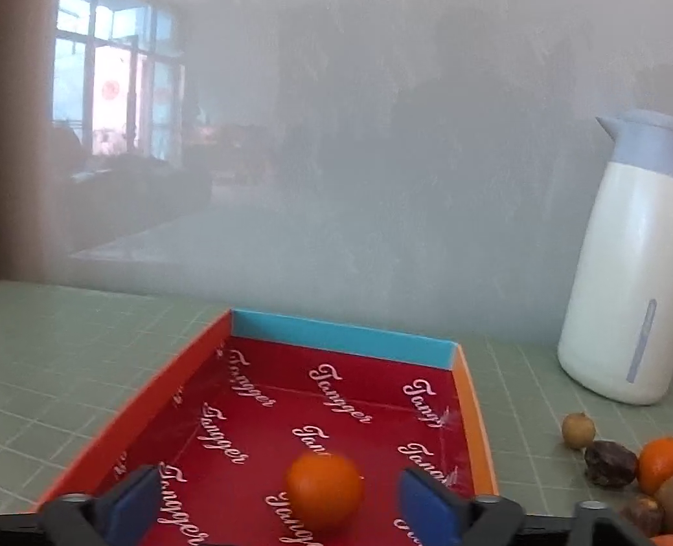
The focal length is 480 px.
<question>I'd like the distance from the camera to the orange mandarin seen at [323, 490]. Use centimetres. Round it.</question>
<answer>21</answer>
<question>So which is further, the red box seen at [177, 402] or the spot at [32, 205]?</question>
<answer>spot at [32, 205]</answer>
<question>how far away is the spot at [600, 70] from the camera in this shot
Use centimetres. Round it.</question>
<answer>44</answer>
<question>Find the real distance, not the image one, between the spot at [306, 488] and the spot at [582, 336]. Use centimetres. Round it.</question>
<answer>32</answer>
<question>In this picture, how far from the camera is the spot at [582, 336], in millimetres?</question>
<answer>404</answer>
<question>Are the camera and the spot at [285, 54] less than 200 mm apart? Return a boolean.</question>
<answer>False</answer>
